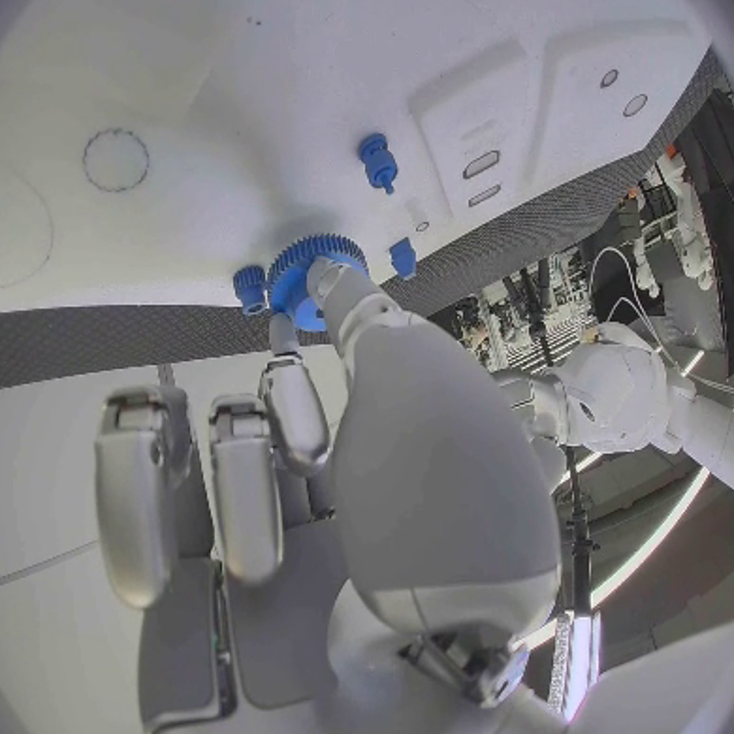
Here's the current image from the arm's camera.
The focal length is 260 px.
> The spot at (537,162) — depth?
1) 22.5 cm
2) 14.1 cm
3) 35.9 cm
2
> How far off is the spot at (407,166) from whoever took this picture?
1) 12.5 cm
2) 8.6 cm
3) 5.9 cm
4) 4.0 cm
1
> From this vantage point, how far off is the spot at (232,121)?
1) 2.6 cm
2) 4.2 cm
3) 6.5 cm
3
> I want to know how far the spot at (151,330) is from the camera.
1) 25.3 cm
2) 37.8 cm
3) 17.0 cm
3
